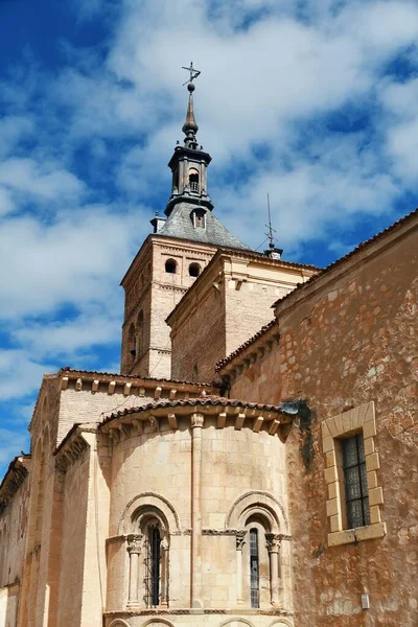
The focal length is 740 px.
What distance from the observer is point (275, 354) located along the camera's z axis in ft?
55.9

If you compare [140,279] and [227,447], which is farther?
[140,279]

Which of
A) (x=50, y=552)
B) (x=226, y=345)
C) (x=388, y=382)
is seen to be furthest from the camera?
(x=226, y=345)

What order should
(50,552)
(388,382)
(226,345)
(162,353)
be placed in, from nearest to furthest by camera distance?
1. (388,382)
2. (50,552)
3. (226,345)
4. (162,353)

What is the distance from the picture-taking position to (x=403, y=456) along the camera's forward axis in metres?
12.1

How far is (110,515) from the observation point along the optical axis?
620 inches

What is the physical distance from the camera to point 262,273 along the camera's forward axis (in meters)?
25.0

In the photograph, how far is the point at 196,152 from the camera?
175 ft

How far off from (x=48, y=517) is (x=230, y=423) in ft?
25.3

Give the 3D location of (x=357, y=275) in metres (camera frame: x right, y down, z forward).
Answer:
(2.86, -0.73, 14.13)

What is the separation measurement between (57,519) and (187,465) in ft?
21.2

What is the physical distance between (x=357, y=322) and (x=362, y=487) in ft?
9.92

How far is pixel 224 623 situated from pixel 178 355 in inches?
602

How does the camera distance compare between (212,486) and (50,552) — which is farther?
(50,552)

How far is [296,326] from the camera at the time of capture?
15.9m

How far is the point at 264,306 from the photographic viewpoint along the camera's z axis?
24859 millimetres

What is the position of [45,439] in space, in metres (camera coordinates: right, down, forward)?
(-5.09, 3.92, 22.92)

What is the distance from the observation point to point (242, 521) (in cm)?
1448

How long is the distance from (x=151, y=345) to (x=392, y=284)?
30841 millimetres

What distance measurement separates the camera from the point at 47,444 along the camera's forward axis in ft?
73.8

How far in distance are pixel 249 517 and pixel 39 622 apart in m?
7.81

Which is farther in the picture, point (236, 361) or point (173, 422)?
point (236, 361)

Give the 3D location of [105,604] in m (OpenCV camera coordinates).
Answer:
(-2.13, 5.98, 15.11)
